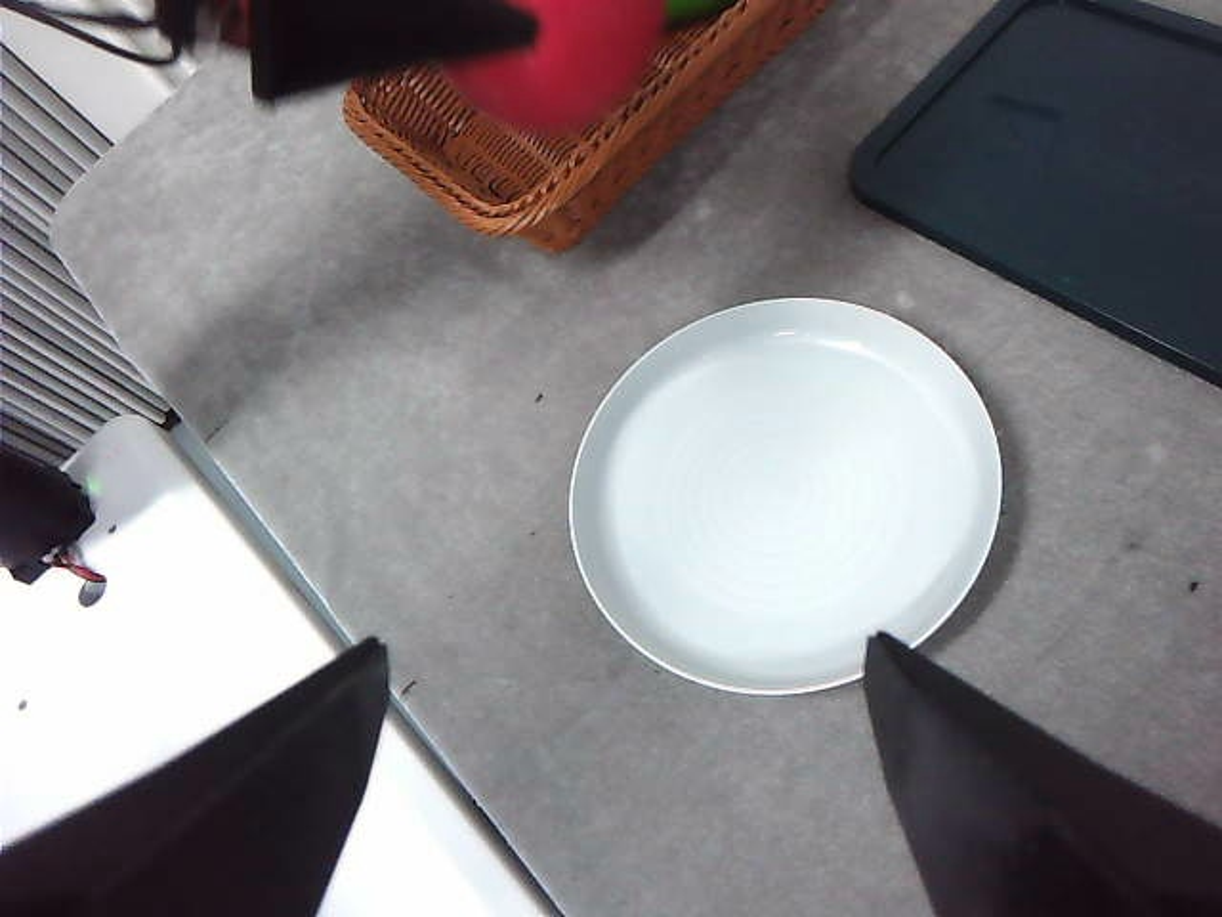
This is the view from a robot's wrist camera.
Of the tomato at (575, 58) and the plate at (787, 493), the more remote from the camera is the plate.
The breadth of the plate at (787, 493) is about 7.3 inches.
A straight line from the tomato at (575, 58) to the plate at (787, 493) would be 7.8 inches long.
